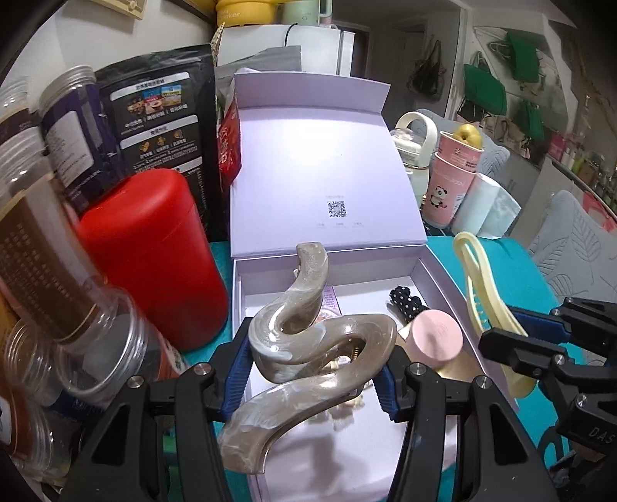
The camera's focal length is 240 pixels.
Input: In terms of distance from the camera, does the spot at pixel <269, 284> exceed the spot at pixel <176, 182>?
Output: yes
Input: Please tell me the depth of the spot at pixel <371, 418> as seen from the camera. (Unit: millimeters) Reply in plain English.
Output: Close to 167 millimetres.
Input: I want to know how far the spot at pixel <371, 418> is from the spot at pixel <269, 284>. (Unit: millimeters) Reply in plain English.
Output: approx 168 millimetres
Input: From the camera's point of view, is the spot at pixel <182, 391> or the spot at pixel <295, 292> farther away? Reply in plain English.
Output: The spot at pixel <295, 292>, it's more distant.
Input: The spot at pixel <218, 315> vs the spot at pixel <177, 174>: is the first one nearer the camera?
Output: no
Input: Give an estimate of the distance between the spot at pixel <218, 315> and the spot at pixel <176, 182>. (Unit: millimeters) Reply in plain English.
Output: I get 127 millimetres.
